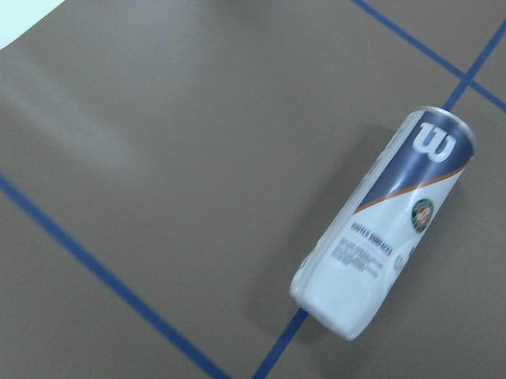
Measured across, the can located at (343, 280) comes to 72 millimetres.
The z-distance from the camera to the can located at (343, 280) is 364 millimetres.
The longest visible dimension of the can located at (343, 280) is 221 millimetres.
